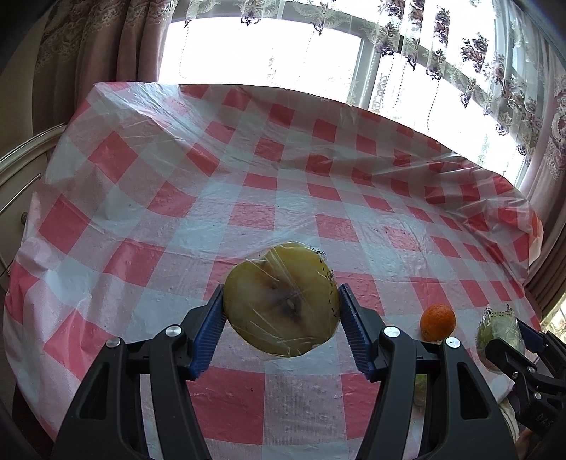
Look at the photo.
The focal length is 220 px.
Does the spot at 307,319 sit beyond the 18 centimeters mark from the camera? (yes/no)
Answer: no
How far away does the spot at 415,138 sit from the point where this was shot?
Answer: I'd say 49.9 centimeters.
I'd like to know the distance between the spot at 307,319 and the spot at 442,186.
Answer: Around 58.4 centimeters.
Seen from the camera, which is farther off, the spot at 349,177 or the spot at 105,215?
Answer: The more distant is the spot at 349,177.
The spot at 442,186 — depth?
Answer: Approximately 47.3 centimeters.
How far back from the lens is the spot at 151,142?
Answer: It's roughly 25.2 centimeters from the lens.
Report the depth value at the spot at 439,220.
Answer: Looks like 40.8 centimeters.
